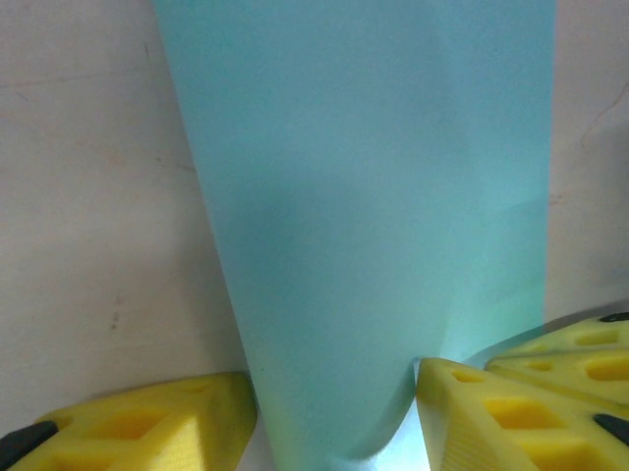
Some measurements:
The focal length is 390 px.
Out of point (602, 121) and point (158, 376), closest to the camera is point (158, 376).
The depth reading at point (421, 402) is 3.6 in.
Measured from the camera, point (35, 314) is 2.8 in away.
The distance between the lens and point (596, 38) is 3.8 in.
